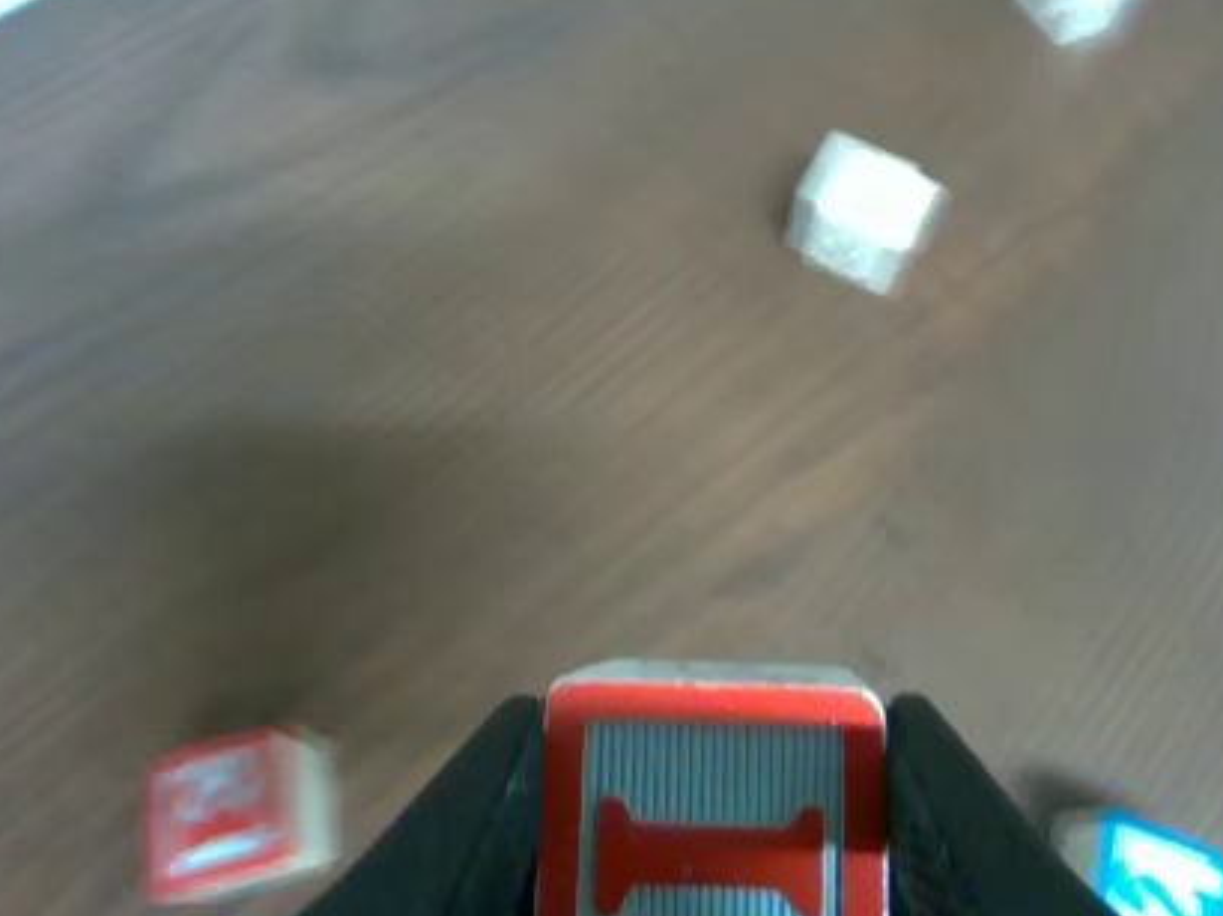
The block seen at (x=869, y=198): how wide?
Around 4.2 cm.
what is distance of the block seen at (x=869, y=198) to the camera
Around 30.0 cm.
